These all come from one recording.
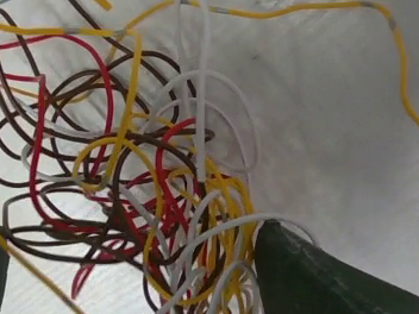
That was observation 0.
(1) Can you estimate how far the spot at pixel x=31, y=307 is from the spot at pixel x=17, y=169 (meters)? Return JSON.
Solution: {"estimate_m": 0.074}
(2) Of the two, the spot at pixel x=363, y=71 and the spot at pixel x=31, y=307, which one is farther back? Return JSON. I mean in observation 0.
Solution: {"estimate": "spot at pixel x=31, y=307"}
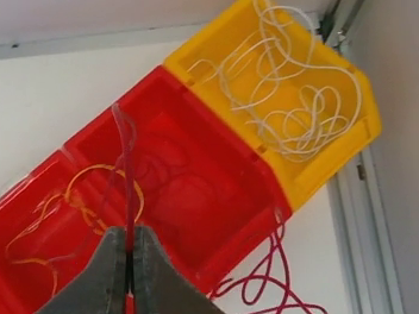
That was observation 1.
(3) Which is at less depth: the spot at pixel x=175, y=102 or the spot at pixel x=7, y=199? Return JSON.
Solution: {"estimate": "spot at pixel x=7, y=199"}
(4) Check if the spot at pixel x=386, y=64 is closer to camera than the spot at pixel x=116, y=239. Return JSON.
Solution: {"estimate": false}
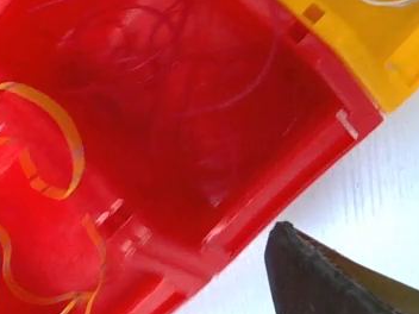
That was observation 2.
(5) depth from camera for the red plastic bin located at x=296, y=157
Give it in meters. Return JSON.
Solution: {"estimate_m": 0.265}
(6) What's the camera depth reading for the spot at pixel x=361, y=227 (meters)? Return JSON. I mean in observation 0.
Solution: {"estimate_m": 0.184}
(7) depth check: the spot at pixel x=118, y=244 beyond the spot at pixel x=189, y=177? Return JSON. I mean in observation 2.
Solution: {"estimate": false}
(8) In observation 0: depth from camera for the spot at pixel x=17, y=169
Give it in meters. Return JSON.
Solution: {"estimate_m": 0.219}
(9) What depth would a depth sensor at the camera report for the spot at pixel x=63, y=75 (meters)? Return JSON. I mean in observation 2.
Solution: {"estimate_m": 0.314}
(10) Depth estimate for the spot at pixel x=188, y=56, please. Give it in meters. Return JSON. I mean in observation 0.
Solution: {"estimate_m": 0.181}
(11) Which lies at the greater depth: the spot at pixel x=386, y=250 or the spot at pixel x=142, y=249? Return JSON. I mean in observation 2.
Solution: {"estimate": "spot at pixel x=386, y=250"}
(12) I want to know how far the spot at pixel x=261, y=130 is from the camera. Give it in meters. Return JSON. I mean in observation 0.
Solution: {"estimate_m": 0.183}
